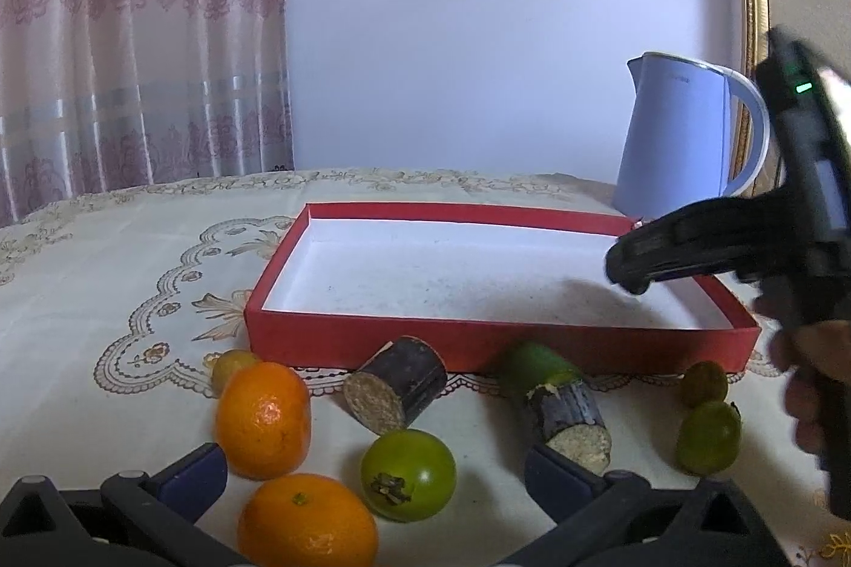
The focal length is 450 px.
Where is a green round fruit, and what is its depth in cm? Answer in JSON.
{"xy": [407, 468], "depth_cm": 14.4}
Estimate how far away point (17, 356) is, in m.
0.24
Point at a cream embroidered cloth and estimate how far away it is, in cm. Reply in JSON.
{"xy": [63, 351], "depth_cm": 24.4}
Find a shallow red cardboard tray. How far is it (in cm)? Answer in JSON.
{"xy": [309, 337], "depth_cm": 22.0}
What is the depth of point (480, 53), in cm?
95.1
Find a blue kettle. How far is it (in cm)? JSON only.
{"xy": [676, 163], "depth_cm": 42.5}
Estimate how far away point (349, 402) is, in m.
0.20
